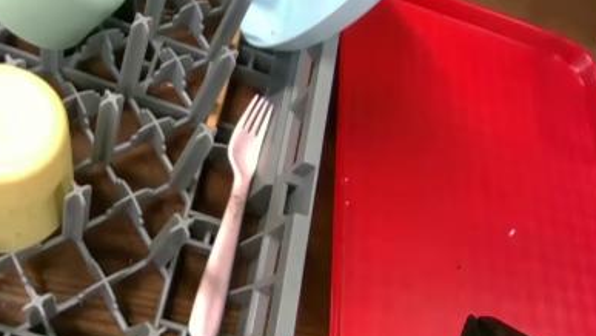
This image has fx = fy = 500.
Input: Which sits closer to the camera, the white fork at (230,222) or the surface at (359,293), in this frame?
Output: the white fork at (230,222)
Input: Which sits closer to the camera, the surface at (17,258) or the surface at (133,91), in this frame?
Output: the surface at (17,258)
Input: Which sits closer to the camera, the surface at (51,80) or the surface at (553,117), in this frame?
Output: the surface at (51,80)
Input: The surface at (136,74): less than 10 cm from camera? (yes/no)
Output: no
